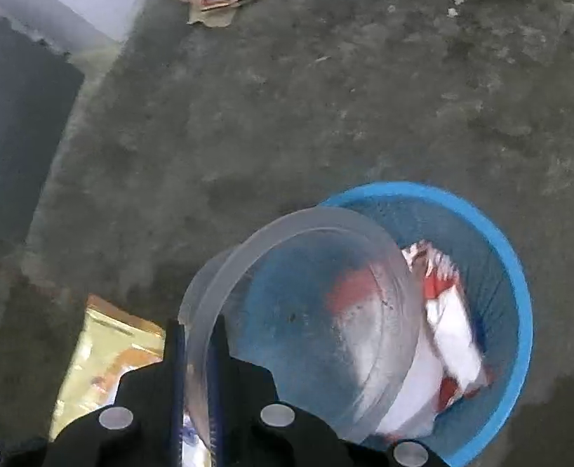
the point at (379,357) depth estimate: 16.4 cm
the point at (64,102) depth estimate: 110.4 cm
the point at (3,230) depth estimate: 98.3 cm
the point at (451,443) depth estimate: 30.6 cm
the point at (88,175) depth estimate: 98.0 cm
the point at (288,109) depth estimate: 73.6 cm
